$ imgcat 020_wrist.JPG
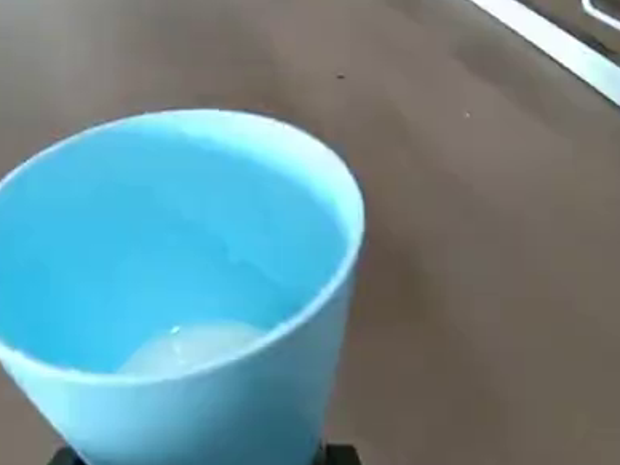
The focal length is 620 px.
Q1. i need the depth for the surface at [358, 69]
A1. approximately 0.338 m

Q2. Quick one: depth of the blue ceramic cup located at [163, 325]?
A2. approximately 0.168 m

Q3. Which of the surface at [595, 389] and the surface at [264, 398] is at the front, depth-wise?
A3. the surface at [264, 398]

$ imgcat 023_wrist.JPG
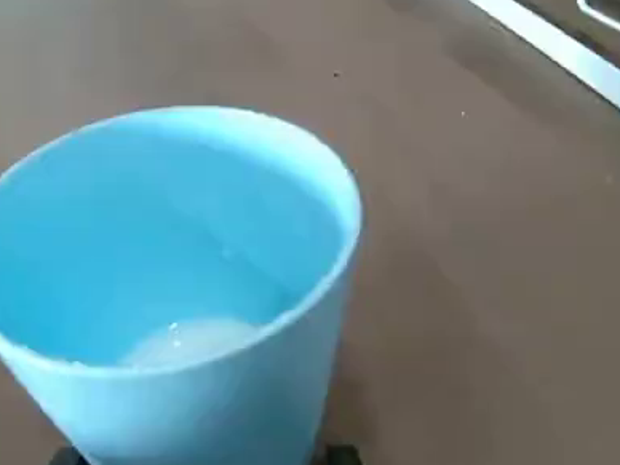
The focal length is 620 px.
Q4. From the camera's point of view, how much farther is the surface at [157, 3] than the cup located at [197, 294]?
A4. approximately 0.258 m

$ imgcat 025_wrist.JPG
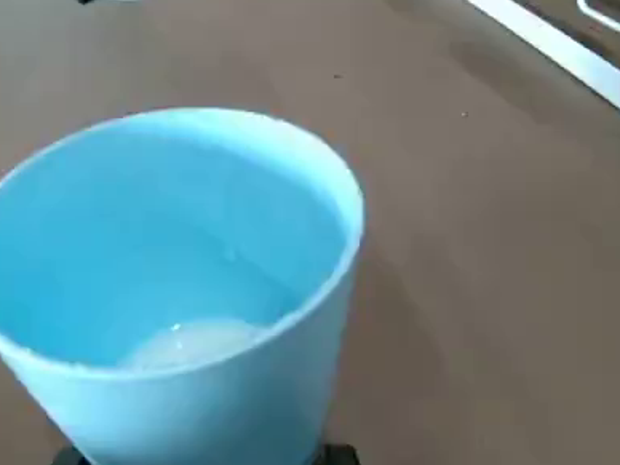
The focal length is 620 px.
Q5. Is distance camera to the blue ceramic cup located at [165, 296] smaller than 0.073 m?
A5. no

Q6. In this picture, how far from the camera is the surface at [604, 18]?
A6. approximately 0.352 m

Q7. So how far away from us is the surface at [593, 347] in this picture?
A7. approximately 0.196 m

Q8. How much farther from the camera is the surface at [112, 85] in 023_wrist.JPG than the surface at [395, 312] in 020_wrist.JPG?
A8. 0.127 m

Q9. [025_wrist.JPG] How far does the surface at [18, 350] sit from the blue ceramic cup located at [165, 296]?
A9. approximately 0.073 m

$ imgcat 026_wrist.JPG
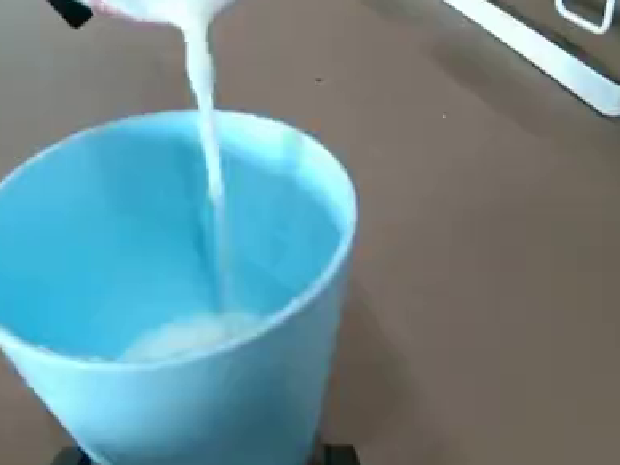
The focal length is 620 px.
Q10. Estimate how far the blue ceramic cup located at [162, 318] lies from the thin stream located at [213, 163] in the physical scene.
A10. approximately 0.054 m

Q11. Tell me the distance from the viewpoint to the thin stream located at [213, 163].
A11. approximately 0.139 m

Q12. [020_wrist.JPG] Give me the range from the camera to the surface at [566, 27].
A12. approximately 0.359 m

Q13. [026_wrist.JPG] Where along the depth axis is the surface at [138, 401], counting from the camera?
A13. approximately 0.096 m

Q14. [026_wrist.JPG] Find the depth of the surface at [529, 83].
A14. approximately 0.322 m

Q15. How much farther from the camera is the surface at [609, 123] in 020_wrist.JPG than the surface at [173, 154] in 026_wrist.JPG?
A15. 0.149 m

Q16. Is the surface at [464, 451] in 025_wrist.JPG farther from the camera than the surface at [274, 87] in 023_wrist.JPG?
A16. no

